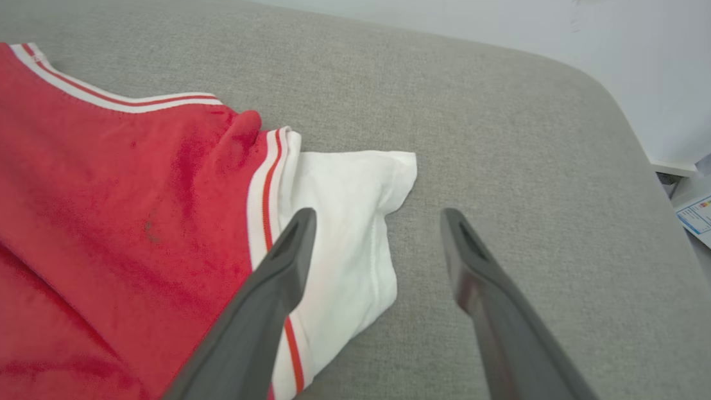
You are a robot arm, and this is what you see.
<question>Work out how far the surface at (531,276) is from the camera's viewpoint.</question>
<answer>7.8 inches</answer>
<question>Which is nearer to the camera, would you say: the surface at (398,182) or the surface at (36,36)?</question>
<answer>The surface at (398,182)</answer>
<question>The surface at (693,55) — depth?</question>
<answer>18.5 inches</answer>
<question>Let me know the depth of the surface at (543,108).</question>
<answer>11.5 inches</answer>
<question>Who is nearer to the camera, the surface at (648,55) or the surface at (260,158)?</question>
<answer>The surface at (260,158)</answer>
